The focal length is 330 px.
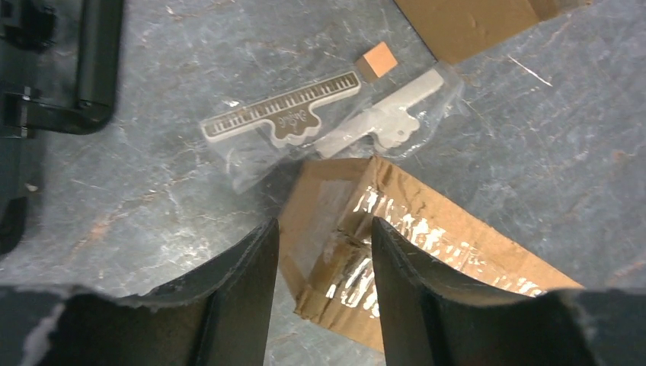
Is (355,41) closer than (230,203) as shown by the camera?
No

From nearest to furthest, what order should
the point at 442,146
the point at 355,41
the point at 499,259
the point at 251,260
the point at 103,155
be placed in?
1. the point at 251,260
2. the point at 499,259
3. the point at 103,155
4. the point at 355,41
5. the point at 442,146

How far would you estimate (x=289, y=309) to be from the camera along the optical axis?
30.9 centimetres

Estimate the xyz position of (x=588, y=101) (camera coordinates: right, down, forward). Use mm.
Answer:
(317, -101, 397)

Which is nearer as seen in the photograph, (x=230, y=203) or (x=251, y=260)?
(x=251, y=260)

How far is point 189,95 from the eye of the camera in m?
0.280

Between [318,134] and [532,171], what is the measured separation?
258 mm

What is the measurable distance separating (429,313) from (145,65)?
0.295 meters

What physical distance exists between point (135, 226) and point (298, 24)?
227 mm

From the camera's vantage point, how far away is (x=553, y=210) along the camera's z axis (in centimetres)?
38.8

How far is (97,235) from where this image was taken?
0.266 m

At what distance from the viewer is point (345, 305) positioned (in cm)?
17.2

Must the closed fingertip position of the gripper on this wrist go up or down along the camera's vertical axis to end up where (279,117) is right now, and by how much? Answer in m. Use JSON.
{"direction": "up", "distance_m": 0.078}

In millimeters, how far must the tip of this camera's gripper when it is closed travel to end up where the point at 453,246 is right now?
78

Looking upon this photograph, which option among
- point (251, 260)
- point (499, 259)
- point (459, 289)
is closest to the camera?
point (459, 289)

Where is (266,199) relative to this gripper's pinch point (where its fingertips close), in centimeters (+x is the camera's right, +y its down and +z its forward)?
(-5.4, -0.5, 15.1)

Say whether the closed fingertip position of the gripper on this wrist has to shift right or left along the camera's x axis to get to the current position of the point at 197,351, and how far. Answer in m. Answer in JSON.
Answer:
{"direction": "left", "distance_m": 0.021}

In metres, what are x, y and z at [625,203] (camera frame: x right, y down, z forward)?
(0.382, 0.025, 0.419)

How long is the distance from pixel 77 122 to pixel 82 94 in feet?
0.067

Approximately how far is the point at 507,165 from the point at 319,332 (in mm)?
272

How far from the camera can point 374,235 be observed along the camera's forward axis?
0.140 metres

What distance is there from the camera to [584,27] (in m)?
0.392

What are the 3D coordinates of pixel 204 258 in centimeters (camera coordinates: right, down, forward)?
(-10.8, 6.5, 28.8)

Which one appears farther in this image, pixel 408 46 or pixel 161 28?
pixel 408 46

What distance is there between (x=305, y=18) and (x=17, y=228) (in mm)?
283

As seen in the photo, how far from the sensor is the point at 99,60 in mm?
244

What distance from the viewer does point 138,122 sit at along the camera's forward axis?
0.888ft
